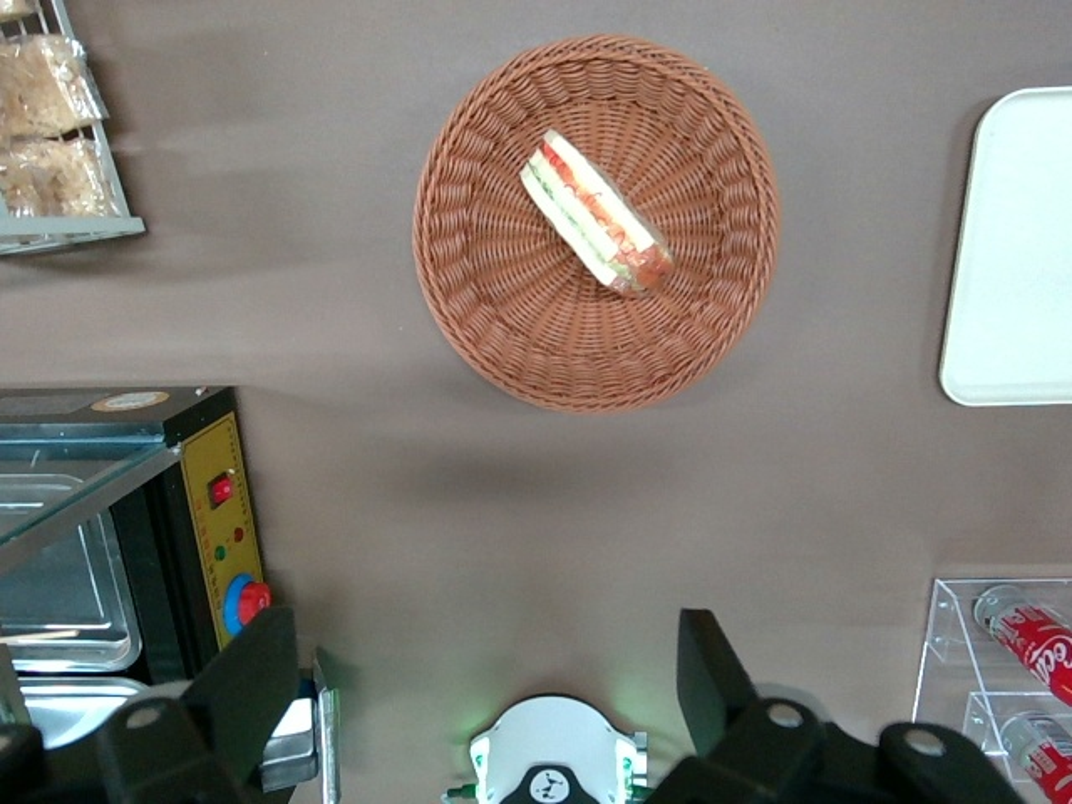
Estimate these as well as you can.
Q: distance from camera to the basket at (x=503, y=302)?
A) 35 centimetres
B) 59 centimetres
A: B
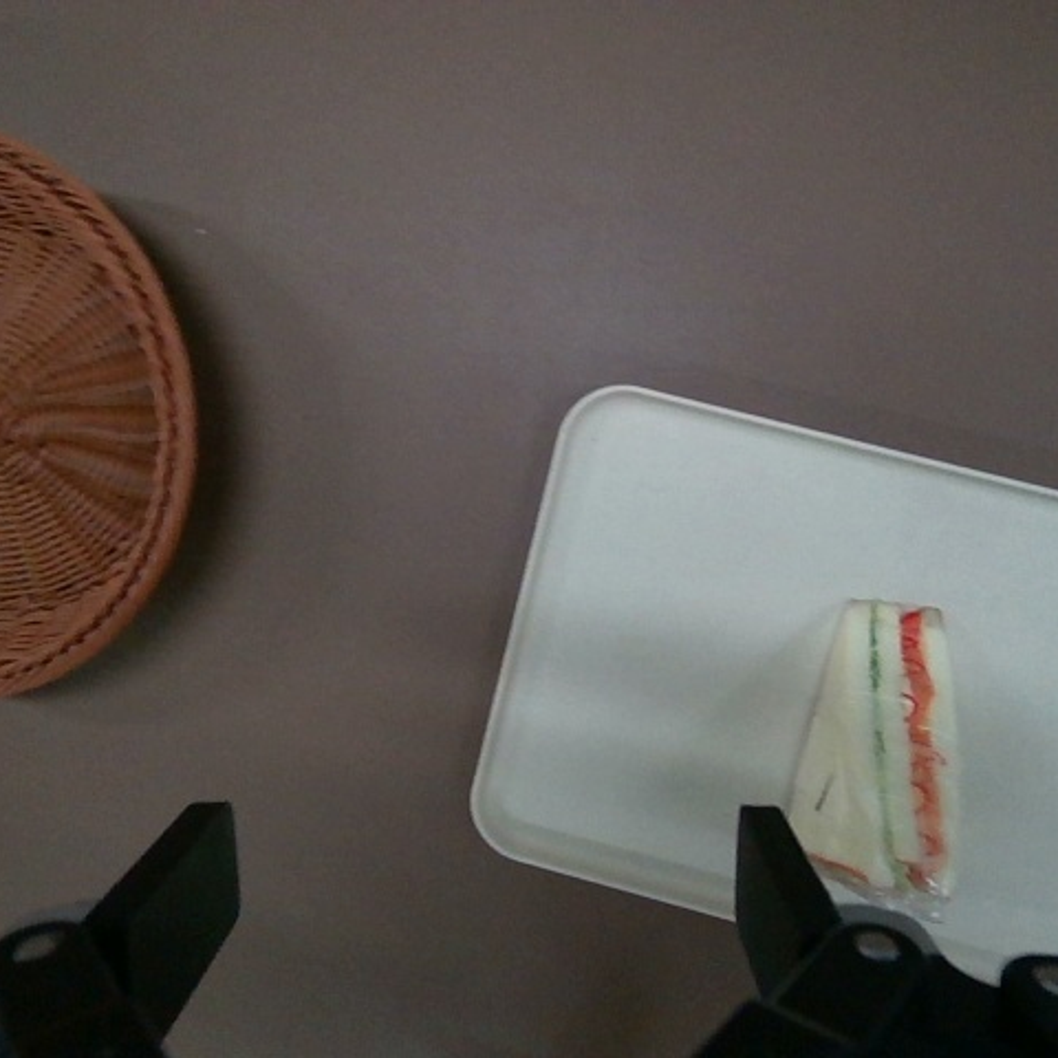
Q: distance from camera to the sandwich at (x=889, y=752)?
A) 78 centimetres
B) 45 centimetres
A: B
